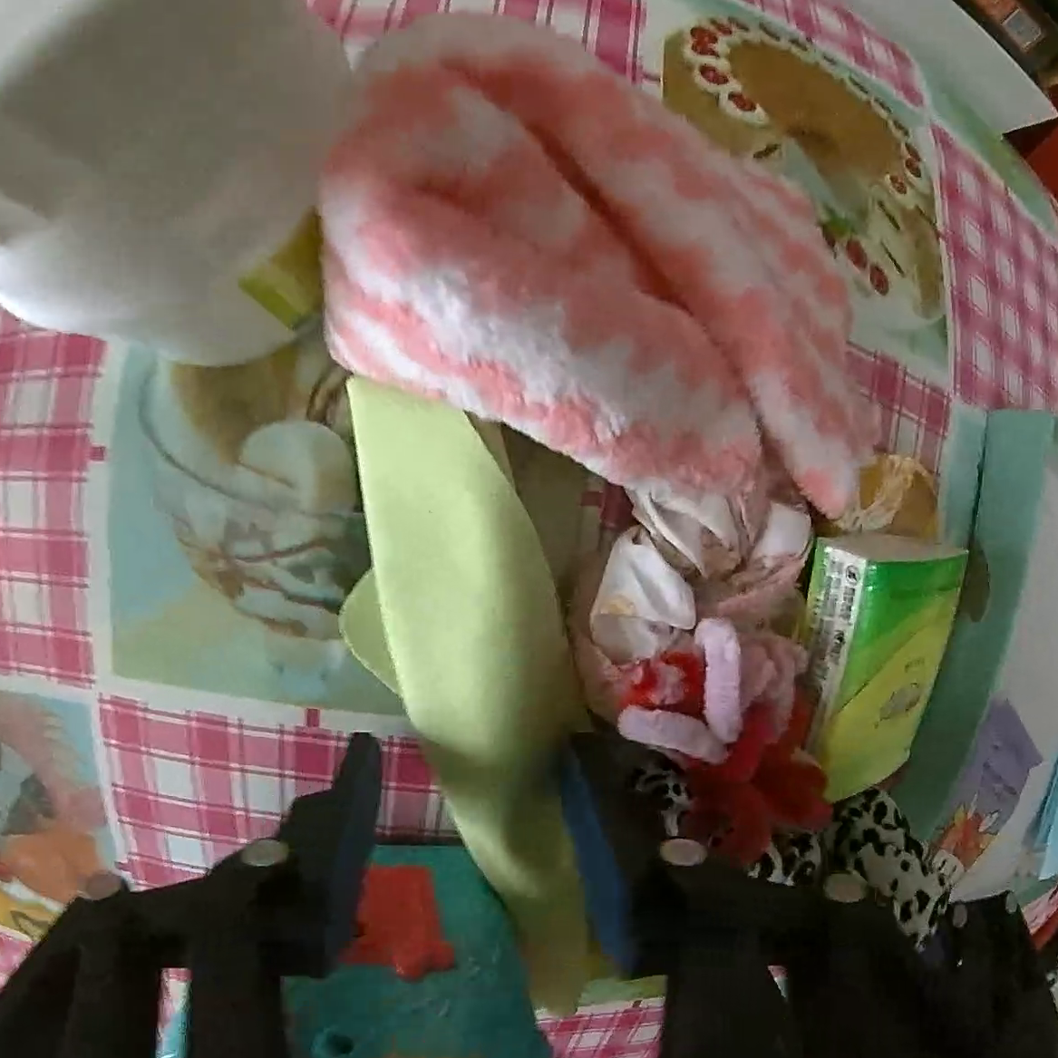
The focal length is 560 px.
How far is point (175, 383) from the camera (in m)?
0.107
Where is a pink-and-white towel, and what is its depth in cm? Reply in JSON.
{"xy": [541, 251], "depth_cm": 6.1}
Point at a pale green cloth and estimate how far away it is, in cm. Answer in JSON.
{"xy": [451, 619], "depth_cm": 10.8}
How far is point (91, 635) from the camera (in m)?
0.118
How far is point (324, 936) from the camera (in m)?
0.065
